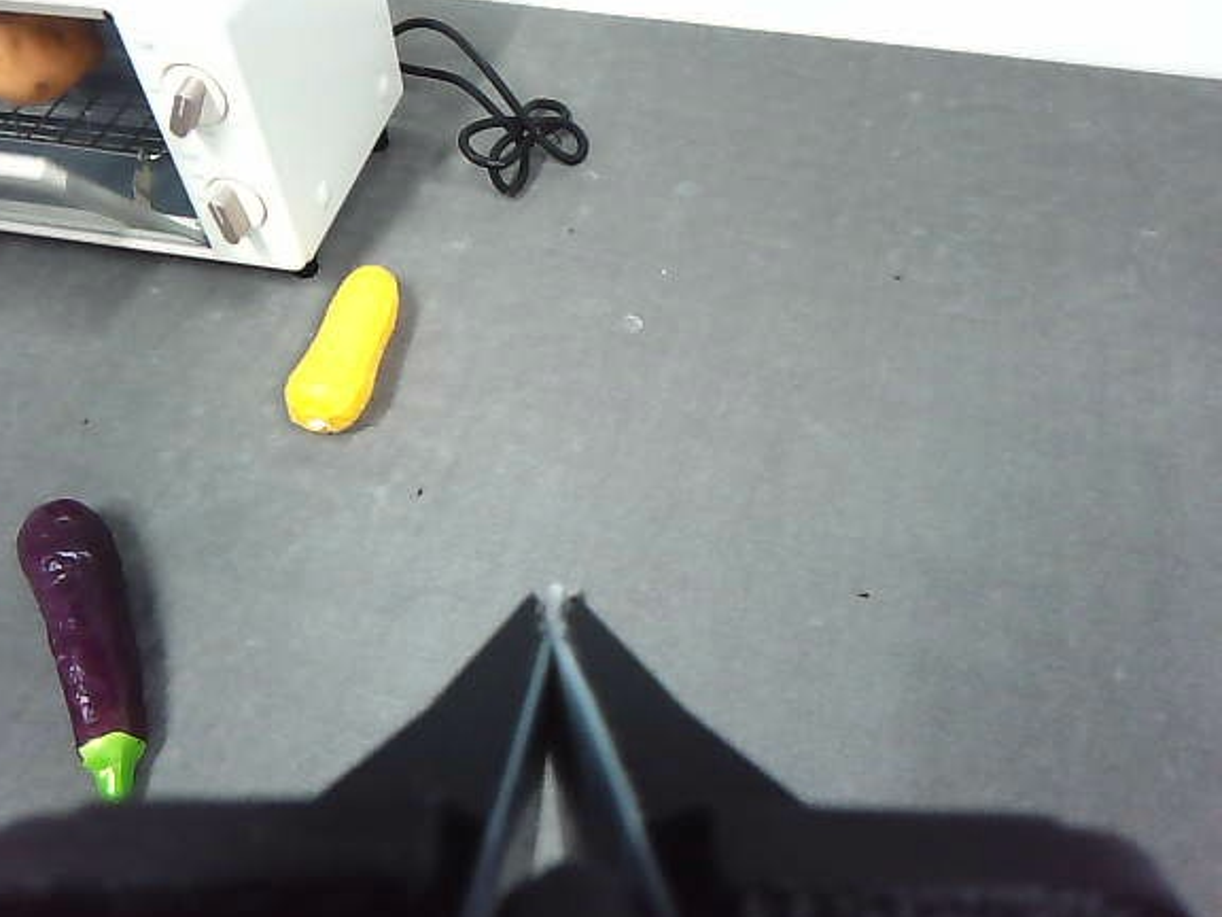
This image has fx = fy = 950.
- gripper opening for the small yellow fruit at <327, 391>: 40 mm
